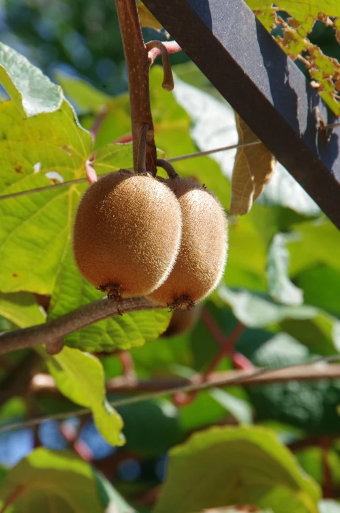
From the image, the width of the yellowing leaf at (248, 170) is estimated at 2.2 centimetres.
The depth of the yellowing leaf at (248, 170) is 61.1 centimetres.
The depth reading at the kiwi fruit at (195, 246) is 53.7 centimetres.
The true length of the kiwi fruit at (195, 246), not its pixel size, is 6.2 centimetres.
